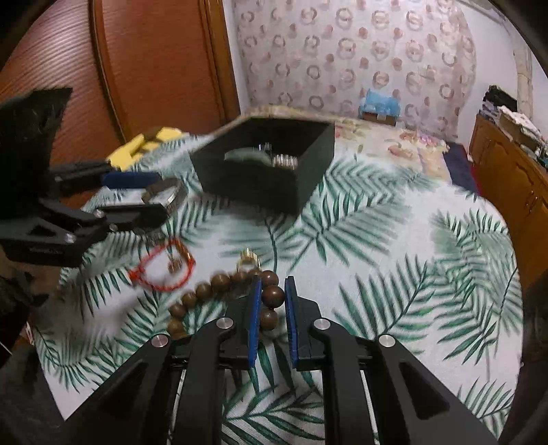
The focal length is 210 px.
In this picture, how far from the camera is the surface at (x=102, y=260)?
196 mm
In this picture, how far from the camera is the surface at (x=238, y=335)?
75 mm
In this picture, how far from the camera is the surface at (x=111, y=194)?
307 mm
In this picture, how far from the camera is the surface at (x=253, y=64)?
1673 mm
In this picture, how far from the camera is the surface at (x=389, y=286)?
140 mm
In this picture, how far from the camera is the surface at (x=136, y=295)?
160 mm
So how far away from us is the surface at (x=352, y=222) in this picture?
188 mm
